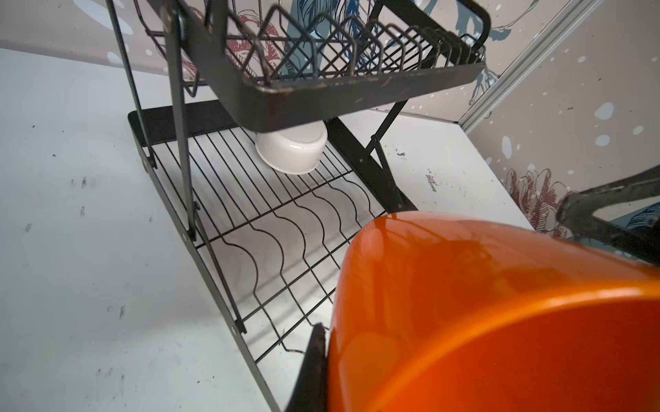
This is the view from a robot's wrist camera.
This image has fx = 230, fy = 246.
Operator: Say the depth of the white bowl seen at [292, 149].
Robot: 32.1 cm
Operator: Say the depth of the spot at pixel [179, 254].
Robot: 26.7 cm
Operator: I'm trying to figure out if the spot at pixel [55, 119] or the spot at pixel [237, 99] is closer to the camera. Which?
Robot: the spot at pixel [237, 99]
